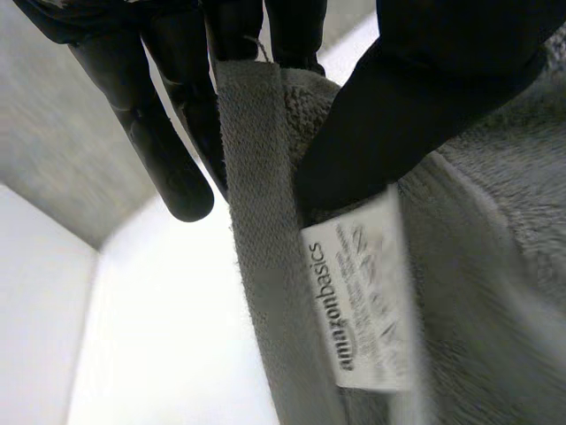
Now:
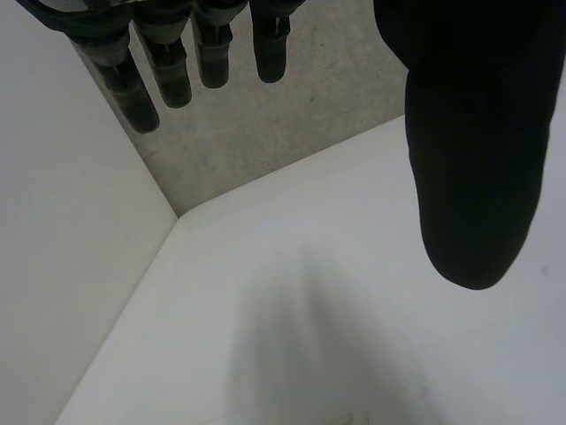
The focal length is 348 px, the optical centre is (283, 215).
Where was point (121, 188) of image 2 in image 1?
[12, 246]
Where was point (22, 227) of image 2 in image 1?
out of view
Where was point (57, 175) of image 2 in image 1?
out of view
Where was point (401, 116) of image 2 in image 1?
hidden
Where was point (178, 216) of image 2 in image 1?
[96, 249]
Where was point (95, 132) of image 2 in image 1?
out of view
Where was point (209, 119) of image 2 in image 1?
[94, 128]
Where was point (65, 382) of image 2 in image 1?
out of view
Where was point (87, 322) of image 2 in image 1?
out of view
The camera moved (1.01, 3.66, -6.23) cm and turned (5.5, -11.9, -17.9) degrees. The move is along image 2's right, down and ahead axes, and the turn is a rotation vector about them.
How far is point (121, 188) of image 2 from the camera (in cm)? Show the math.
In image 1: (12, 246)
Lens distortion: small
With the camera's turn undone = (12, 246) rotated by (-5.5, 11.9, 17.9) degrees = (110, 209)
Disparity in y = 209 − 188 = 21 px
Pixels from centre = 209 − 215 = -6 px
Depth = (focal length × move down − pixels from centre × move ahead) / disparity = (348 × 3.66 − (-6) × (-6.23)) / 21 = (1273.68 − 37.38) / 21 = 1236.3 / 21 = 58.9 cm
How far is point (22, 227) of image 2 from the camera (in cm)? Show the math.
In image 1: out of view, so can't triangulate
Estimated depth ≈ 36.3 cm
